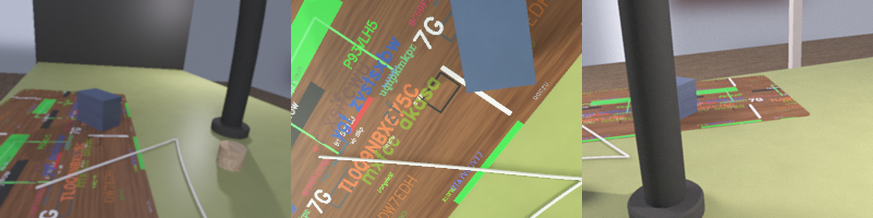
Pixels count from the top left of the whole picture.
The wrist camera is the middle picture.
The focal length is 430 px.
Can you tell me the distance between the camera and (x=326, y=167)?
0.468 metres

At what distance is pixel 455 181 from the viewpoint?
44.8 centimetres

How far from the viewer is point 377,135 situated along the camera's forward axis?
443 millimetres

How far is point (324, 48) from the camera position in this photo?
41.8 centimetres

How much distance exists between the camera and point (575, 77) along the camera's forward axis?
386 millimetres
